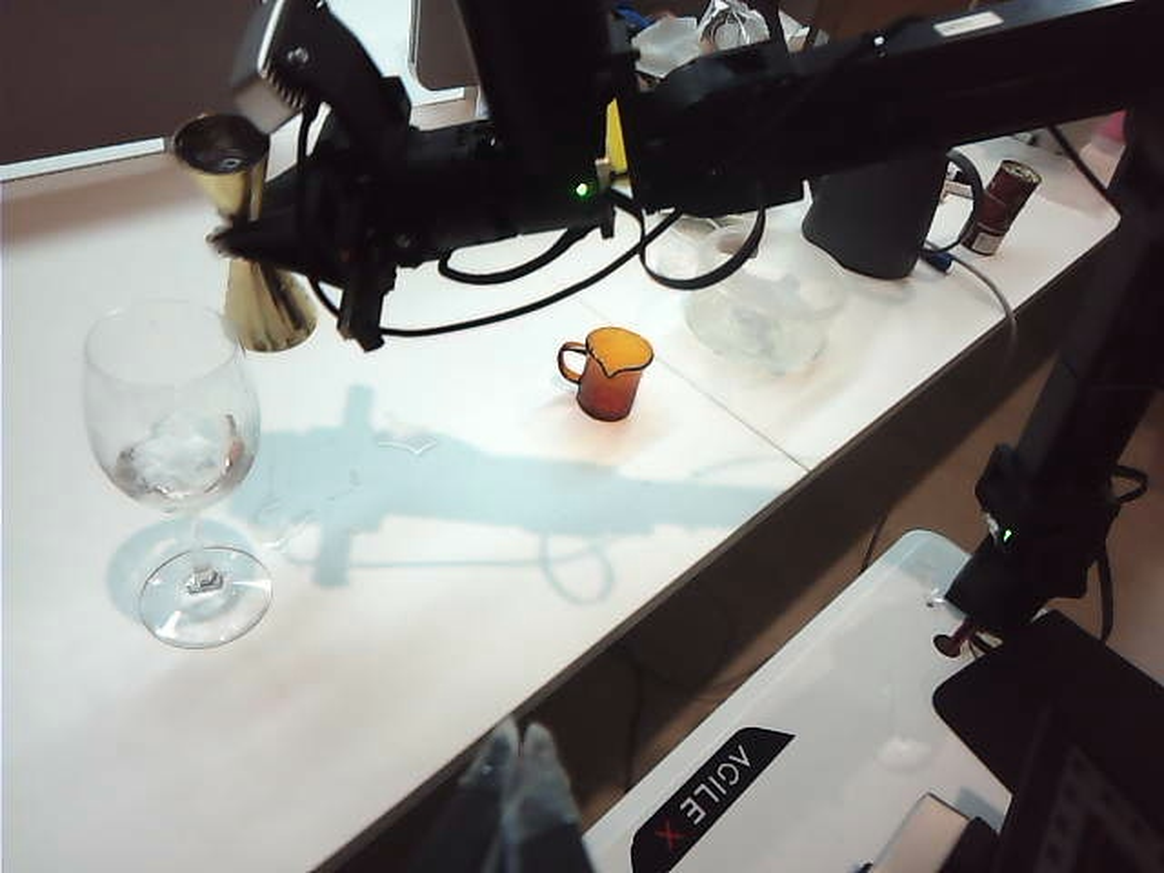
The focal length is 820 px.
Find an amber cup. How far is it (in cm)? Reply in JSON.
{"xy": [615, 353], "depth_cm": 69.0}
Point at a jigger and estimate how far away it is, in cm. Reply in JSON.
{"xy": [224, 150], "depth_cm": 37.8}
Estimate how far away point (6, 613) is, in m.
0.480
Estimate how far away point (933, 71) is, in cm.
35.9
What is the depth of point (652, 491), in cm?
66.0
